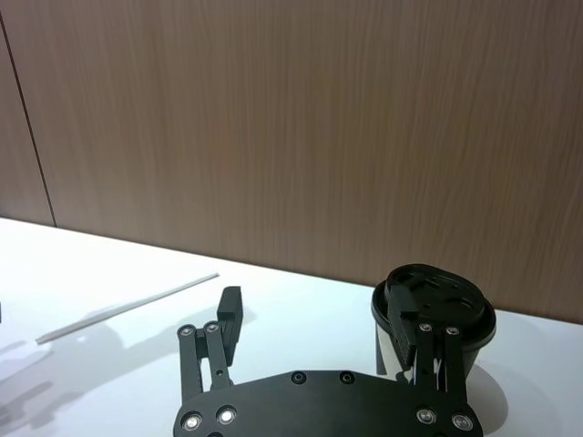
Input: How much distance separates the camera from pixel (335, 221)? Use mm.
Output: Somewhere near 457 millimeters.
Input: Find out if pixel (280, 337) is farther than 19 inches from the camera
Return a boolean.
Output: false
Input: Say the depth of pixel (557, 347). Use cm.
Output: 37.5 centimeters, roughly.
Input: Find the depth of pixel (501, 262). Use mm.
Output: The depth is 413 millimeters.
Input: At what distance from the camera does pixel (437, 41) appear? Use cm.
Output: It's about 35.0 centimeters away.
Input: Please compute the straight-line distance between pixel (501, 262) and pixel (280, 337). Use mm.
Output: Around 268 millimeters.
